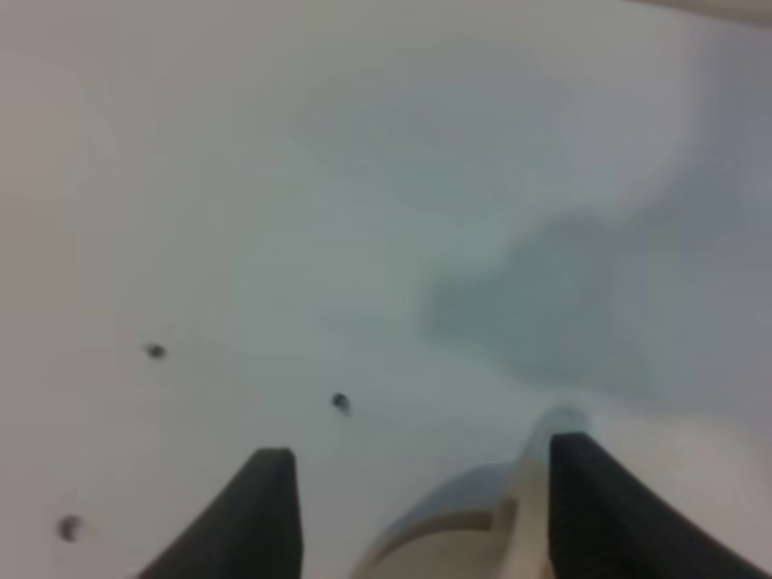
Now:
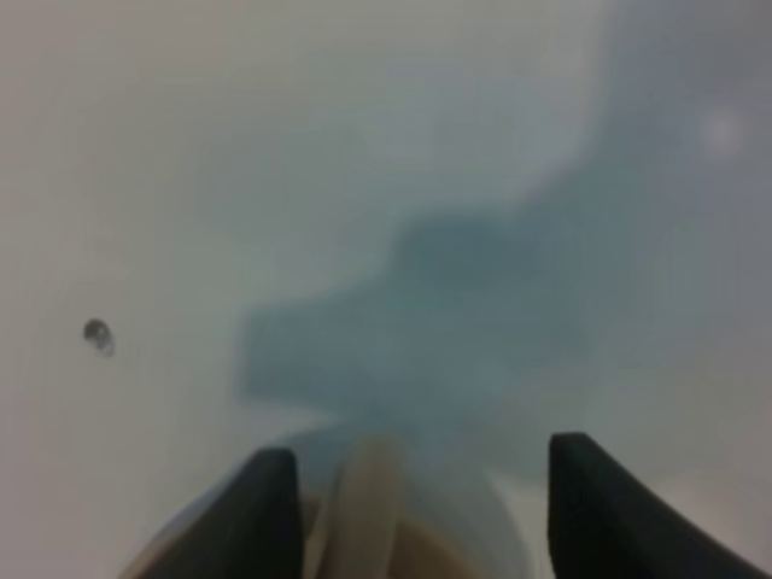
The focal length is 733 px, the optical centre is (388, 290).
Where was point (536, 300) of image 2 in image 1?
[620, 378]
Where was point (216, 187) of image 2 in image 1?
[404, 307]
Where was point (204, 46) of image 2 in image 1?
[395, 219]
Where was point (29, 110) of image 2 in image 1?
[288, 262]
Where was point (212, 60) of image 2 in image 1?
[401, 228]
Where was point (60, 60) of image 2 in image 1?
[307, 231]
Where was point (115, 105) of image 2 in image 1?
[340, 257]
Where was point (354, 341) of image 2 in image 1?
[497, 406]
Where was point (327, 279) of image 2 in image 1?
[478, 365]
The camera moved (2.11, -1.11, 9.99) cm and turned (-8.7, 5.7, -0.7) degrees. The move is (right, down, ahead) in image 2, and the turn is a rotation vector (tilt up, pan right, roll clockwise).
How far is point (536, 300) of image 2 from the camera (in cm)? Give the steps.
Match in image 1: (620, 378)
Lens distortion: small
Corrected for the turn = (620, 378) rotated by (8.7, -5.7, 0.7) degrees = (540, 268)
Disparity in y = 268 - 300 = -32 px
Pixels from centre = 268 - 290 = -22 px
Depth = (focal length × move down - pixels from centre × move ahead) / disparity = (733 × (-1.11) - (-22) × 9.99) / (-32) = (-813.63 - (-219.78)) / (-32) = -593.85 / (-32) = 18.6 cm
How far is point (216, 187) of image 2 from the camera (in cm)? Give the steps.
Match in image 1: (404, 307)
Lens distortion: small
Corrected for the turn = (404, 307) rotated by (8.7, -5.7, 0.7) degrees = (331, 195)
Disparity in x = 331 - 216 = 115 px
Pixels from centre = 331 - 388 = -57 px
Depth = (focal length × move right - pixels from centre × move ahead) / disparity = (733 × 2.11 - (-57) × 9.99) / 115 = (1546.63 - (-569.43)) / 115 = 2116.06 / 115 = 18.4 cm
